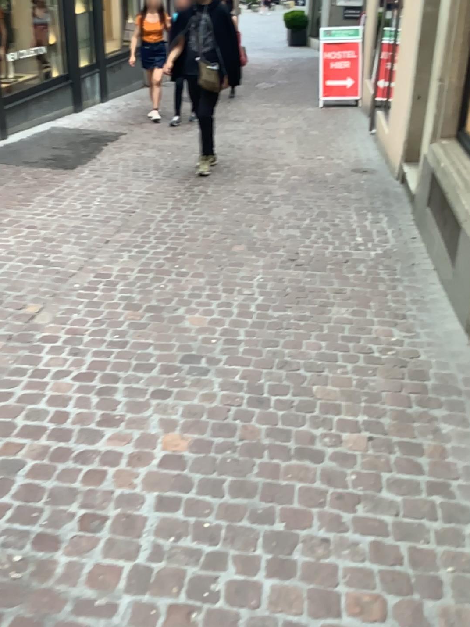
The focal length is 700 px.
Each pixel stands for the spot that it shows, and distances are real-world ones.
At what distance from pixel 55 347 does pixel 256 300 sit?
109cm

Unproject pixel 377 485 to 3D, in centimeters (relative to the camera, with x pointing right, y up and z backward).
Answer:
(47, -56, -232)

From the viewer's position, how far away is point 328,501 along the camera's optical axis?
2.24 m

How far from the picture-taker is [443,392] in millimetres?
2840

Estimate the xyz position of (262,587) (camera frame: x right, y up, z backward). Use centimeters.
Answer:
(7, -73, -192)

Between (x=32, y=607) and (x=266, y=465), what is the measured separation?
0.88 meters

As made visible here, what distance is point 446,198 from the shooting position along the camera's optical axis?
13.5 feet

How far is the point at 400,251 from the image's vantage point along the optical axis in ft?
14.6

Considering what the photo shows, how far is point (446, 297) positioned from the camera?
3712 mm

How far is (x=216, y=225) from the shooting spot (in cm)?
493

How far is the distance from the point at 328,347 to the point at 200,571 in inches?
57.6

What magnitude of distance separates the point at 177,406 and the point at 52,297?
50.9 inches

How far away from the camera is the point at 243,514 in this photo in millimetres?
2184

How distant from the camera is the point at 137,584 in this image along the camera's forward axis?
1929mm

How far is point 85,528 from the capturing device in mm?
2120

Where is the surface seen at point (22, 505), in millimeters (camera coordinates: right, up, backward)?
(-664, -597, -2207)

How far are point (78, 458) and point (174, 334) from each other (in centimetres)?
103

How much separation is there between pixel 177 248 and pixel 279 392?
187 cm
